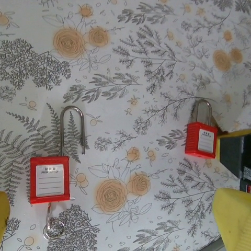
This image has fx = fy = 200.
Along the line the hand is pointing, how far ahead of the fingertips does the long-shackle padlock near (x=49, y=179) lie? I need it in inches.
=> 3.5 in
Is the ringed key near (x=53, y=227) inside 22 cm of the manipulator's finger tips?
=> yes
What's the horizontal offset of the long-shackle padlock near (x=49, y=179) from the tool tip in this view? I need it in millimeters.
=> left by 59 mm
